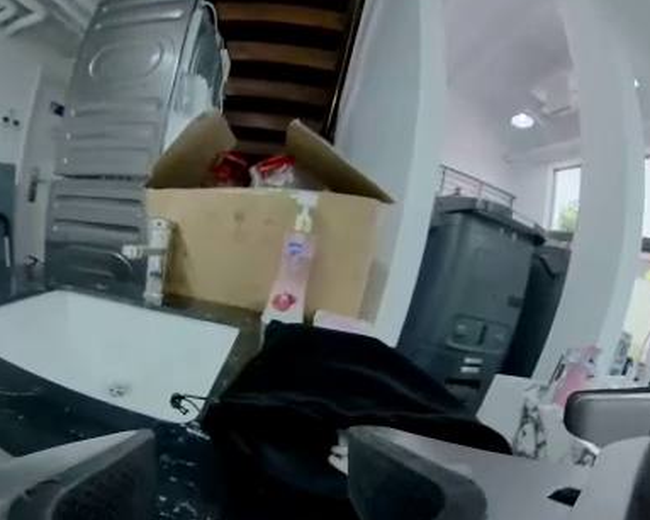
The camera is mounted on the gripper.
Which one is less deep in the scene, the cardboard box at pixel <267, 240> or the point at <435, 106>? The cardboard box at pixel <267, 240>.
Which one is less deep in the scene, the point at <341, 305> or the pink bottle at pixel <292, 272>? The pink bottle at pixel <292, 272>.
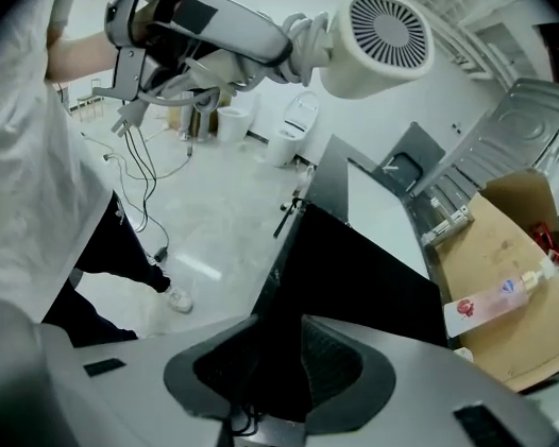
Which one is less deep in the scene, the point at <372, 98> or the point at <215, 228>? The point at <215, 228>.
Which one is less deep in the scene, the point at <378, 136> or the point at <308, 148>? The point at <378, 136>.
